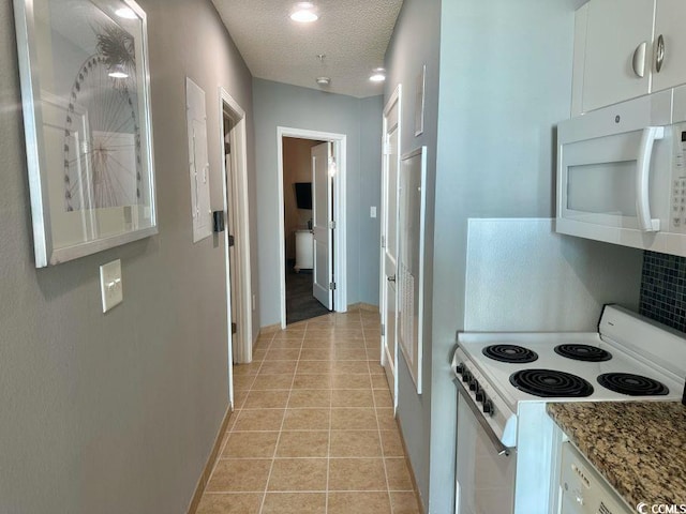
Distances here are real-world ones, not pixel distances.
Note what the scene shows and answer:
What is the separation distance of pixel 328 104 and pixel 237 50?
1633 millimetres

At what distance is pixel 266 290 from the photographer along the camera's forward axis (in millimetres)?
4590

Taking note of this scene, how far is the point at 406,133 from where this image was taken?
2.48 meters

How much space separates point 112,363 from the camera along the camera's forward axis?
4.17 ft

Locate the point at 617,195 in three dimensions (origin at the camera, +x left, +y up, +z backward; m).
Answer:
(-0.84, 0.19, -1.35)

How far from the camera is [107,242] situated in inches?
46.1

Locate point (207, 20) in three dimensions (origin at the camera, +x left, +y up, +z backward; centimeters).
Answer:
(75, 131, -246)

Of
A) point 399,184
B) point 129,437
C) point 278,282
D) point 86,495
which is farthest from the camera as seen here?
point 278,282

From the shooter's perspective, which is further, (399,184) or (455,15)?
(399,184)

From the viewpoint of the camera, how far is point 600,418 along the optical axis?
116 centimetres

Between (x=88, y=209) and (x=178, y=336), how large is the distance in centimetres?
96

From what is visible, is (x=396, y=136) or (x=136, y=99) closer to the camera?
(x=136, y=99)

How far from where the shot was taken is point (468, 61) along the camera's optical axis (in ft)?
5.52

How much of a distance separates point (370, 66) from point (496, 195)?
2.59 metres

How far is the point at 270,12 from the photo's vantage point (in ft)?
8.94

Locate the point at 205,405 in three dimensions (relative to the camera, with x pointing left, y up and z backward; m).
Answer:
(0.73, -0.79, -2.34)

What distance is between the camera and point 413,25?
7.37 feet

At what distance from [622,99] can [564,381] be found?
0.90 m

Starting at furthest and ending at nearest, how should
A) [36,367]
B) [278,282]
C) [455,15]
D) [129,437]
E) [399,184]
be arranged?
[278,282] → [399,184] → [455,15] → [129,437] → [36,367]

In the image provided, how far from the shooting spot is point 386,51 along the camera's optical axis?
3.44 m

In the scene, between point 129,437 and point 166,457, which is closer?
point 129,437

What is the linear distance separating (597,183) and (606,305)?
23.3 inches

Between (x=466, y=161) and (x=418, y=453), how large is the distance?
1398mm
